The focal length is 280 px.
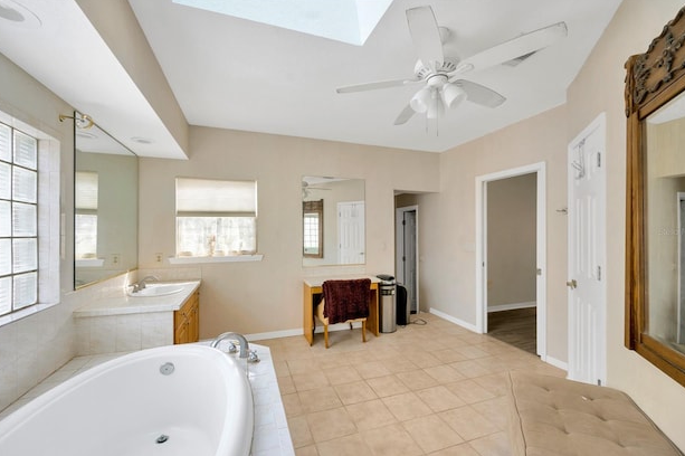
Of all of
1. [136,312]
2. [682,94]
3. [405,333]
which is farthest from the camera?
[405,333]

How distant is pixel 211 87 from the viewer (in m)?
2.46

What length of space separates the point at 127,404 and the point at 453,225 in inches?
161

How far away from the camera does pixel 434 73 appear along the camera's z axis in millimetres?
1711

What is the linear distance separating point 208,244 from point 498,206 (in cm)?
470

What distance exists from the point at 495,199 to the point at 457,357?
3.04 m

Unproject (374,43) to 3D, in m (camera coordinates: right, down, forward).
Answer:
(0.21, -1.21, 1.85)

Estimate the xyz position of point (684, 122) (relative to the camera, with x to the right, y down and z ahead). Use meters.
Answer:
(1.27, -0.39, 1.05)

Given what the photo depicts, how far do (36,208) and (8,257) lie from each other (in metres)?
0.36

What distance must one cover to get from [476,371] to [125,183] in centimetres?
396

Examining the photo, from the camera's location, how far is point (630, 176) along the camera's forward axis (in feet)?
4.46

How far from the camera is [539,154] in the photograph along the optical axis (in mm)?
3050

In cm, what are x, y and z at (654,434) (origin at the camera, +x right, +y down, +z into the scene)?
(124, 82, 111)

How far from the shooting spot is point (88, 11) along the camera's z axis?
111cm

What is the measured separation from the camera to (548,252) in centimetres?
296

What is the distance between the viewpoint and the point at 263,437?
1286 mm

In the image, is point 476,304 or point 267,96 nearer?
point 267,96

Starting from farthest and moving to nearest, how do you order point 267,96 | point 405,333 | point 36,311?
1. point 405,333
2. point 267,96
3. point 36,311

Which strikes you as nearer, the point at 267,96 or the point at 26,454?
the point at 26,454

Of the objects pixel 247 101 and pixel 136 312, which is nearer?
pixel 136 312

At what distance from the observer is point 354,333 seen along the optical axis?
3.82 metres

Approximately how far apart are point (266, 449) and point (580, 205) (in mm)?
2627

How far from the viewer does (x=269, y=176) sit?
11.8 feet
